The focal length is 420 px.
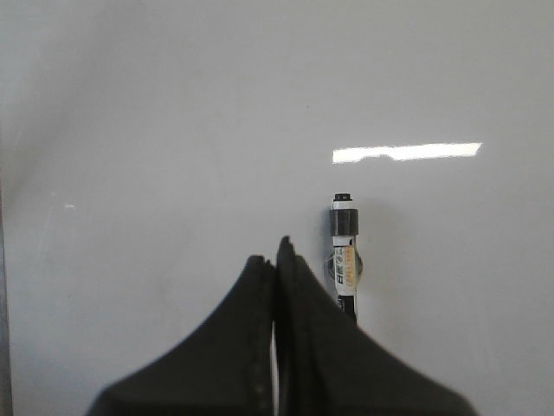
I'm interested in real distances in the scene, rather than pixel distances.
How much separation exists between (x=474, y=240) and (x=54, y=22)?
416mm

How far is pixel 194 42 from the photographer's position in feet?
1.25

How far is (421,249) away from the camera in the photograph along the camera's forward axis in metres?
0.36

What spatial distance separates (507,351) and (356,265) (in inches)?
5.84

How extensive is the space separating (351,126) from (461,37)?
0.12 meters

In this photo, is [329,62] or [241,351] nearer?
[241,351]

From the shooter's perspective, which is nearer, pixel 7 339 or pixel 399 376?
pixel 399 376

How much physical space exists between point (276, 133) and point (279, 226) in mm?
82

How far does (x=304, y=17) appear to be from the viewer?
1.241 ft

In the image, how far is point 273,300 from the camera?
0.371ft

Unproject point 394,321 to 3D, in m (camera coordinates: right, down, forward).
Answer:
(0.099, 0.112, 0.362)

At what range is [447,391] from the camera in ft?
0.20

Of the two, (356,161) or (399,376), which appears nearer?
(399,376)

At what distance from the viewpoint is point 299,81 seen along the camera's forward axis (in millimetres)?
376

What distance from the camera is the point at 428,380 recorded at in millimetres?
65

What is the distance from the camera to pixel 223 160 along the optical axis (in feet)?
1.23

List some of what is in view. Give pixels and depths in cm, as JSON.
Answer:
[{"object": "marker", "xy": [344, 256], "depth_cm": 33.8}]

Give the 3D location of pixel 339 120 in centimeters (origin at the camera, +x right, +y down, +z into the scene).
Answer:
(5.4, -6.0, 37.3)
